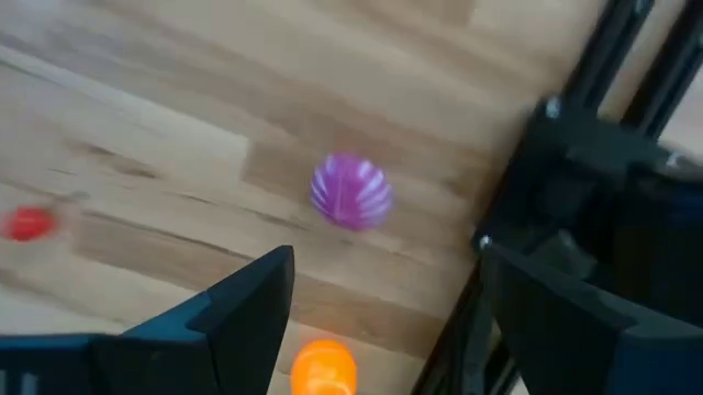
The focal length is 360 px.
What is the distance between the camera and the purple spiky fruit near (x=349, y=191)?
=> 243 millimeters.
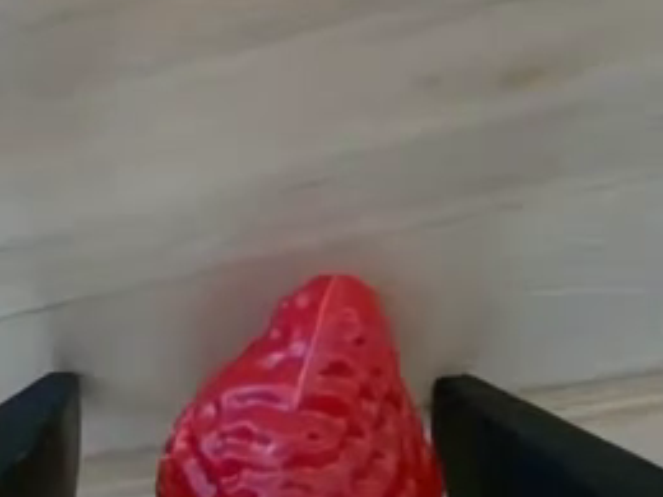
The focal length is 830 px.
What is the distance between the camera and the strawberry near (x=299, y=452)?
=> 88 millimeters.
